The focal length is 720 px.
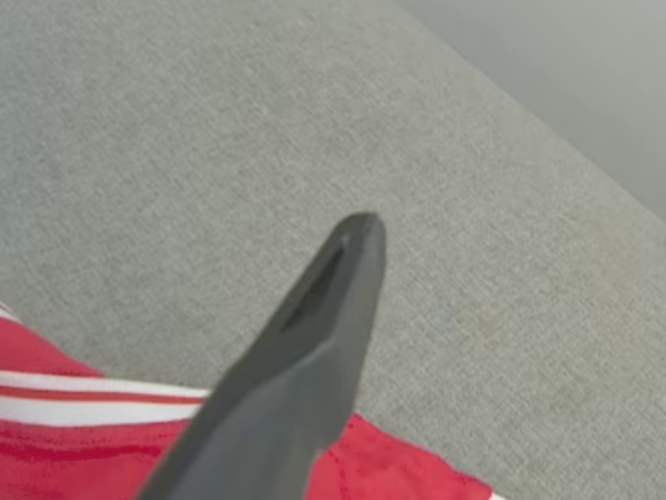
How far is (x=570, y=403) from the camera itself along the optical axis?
298 millimetres

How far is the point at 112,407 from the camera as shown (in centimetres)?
25.9

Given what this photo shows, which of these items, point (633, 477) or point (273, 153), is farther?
point (273, 153)

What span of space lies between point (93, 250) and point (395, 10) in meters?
0.27

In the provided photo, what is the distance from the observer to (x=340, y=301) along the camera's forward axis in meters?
0.09

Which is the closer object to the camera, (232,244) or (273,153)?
(232,244)

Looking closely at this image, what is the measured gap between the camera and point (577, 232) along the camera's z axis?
36.5 centimetres

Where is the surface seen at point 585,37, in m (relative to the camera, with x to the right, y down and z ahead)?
(0.228, -0.194, 0.612)

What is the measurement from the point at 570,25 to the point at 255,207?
41.7 cm

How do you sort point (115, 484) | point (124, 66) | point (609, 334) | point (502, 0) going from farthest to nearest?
point (502, 0)
point (124, 66)
point (609, 334)
point (115, 484)

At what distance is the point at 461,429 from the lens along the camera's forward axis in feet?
0.94

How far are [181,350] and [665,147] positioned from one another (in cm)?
47.3

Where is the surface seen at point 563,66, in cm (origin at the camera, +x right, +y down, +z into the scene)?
(21.8, -17.6, 65.0)

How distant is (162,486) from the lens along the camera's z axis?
0.07 metres

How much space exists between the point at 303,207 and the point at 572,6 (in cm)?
39.9

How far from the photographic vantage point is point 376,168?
369mm

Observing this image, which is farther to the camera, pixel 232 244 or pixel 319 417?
pixel 232 244

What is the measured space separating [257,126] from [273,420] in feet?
1.02

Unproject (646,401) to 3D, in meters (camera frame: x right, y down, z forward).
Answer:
(0.137, 0.069, 0.303)

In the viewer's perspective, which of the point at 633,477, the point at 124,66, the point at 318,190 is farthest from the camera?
the point at 124,66

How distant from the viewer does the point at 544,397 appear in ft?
0.98

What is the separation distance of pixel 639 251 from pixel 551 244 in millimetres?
57

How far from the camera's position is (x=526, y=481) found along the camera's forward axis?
0.28 m
